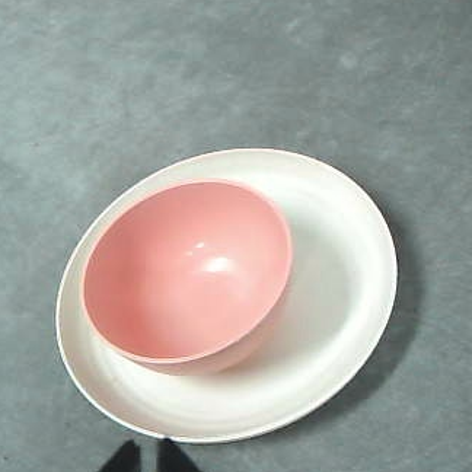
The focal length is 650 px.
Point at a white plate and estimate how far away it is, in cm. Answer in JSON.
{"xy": [343, 280], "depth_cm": 37.5}
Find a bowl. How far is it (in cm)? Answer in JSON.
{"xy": [187, 273], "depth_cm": 40.8}
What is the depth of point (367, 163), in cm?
42.2
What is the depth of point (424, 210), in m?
0.389
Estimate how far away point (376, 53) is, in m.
0.469
